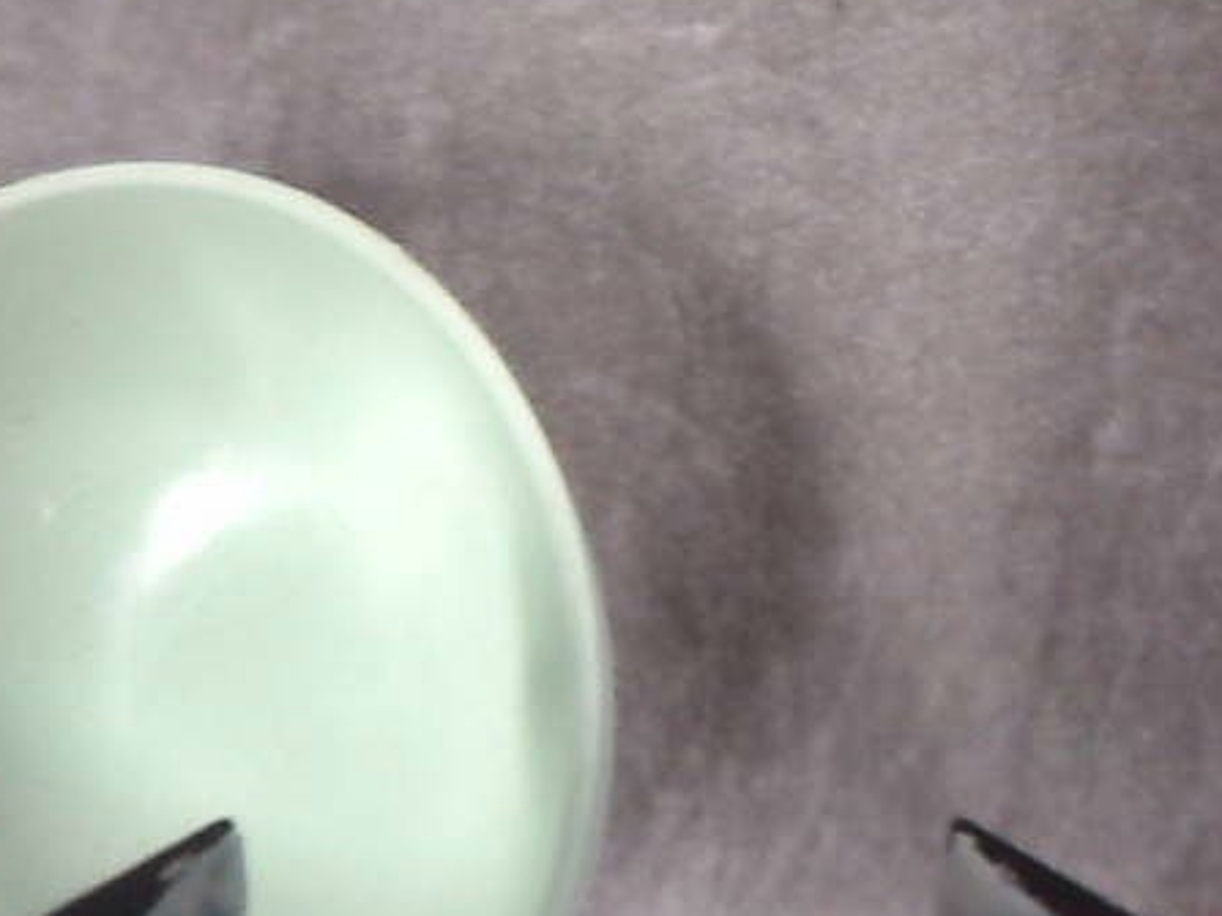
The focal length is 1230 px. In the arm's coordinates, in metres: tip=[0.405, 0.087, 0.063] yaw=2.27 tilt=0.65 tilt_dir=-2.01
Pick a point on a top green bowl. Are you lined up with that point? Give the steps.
Top green bowl: pixel (140, 515)
Spot straight below the gripper: (594, 851)
Offset right in the picture ~ -0.088 m
Offset up in the picture ~ 0.054 m
Picture right, in the arm's axes = (cos(yaw), sin(yaw)) = (cos(2.27), sin(2.27)) = (-0.644, 0.765)
Picture up, in the arm's axes = (-sin(yaw), cos(yaw)) = (-0.765, -0.644)
Move = offset right * picture right + offset up * picture up = -0.088 * (-0.644, 0.765) + 0.054 * (-0.765, -0.644) = (0.015, -0.102) m
New position = tip + move = (0.405, 0.087) + (0.015, -0.102) = (0.420, -0.015) m
Length of the move = sqrt(0.015**2 + (-0.102)**2) = 0.103 m
Lined up (within 0.02 m)? 0.103 >= 0.02, so no
